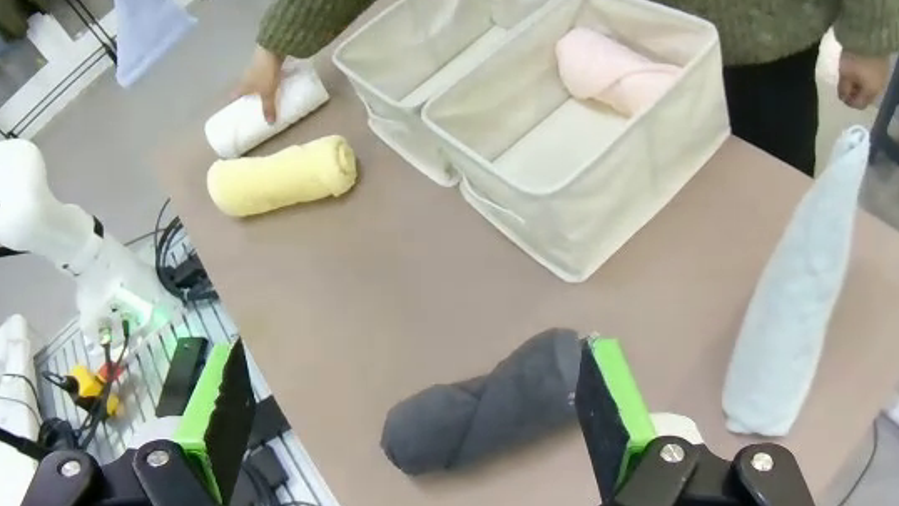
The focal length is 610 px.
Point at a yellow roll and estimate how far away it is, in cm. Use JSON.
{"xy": [303, 174], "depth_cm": 81.1}
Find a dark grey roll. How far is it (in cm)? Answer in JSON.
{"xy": [458, 425], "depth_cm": 49.0}
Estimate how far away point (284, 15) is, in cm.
81.5
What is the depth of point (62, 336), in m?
1.144
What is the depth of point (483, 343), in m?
0.614
